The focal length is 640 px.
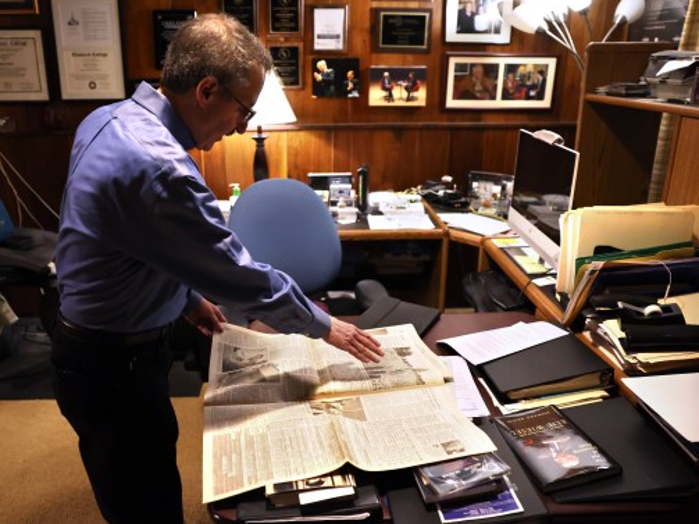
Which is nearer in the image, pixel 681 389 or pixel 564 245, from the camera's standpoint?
pixel 681 389

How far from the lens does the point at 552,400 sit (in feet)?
4.81

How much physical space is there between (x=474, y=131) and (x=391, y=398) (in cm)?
245

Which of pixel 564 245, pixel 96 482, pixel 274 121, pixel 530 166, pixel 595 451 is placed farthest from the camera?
pixel 274 121

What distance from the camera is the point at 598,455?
1222mm

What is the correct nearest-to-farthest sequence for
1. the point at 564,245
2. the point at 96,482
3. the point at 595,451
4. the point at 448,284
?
the point at 595,451, the point at 96,482, the point at 564,245, the point at 448,284

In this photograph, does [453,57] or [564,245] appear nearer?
[564,245]

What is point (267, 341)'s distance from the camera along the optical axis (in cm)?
162

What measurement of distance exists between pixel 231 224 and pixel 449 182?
147 centimetres

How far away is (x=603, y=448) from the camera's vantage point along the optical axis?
4.17 feet

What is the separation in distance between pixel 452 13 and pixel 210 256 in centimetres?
249

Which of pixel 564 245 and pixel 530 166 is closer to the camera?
pixel 564 245

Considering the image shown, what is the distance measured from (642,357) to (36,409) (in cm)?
246

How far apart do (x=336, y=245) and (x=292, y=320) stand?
118 cm

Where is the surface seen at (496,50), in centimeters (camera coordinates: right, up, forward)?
(76, 110, 339)

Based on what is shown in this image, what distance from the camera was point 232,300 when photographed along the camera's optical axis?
4.42 feet

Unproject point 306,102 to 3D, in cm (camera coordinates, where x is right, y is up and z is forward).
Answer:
(-23, 85, 340)

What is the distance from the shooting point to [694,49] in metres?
2.49

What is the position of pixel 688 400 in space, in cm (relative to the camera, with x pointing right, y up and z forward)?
(69, -28, 134)

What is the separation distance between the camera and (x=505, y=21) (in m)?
3.32

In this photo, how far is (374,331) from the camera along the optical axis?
5.61 feet

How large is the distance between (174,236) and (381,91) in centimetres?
235

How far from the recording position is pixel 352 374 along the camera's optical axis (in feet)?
4.81
